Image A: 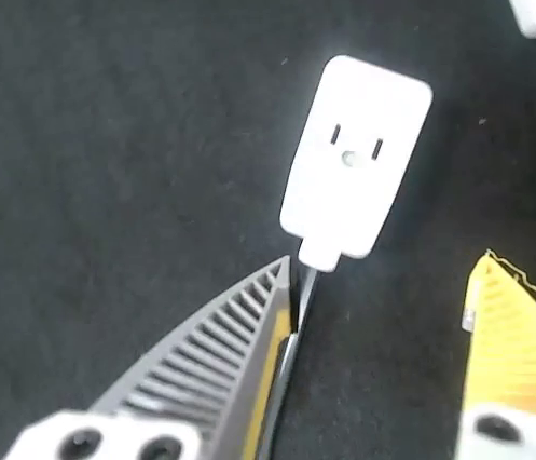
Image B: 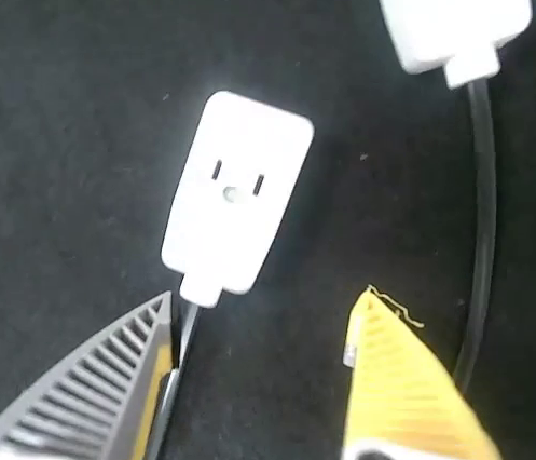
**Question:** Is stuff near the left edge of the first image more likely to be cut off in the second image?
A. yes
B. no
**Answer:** A

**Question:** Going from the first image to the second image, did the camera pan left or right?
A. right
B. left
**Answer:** A

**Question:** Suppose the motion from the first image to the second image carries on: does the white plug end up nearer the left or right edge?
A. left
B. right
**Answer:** A

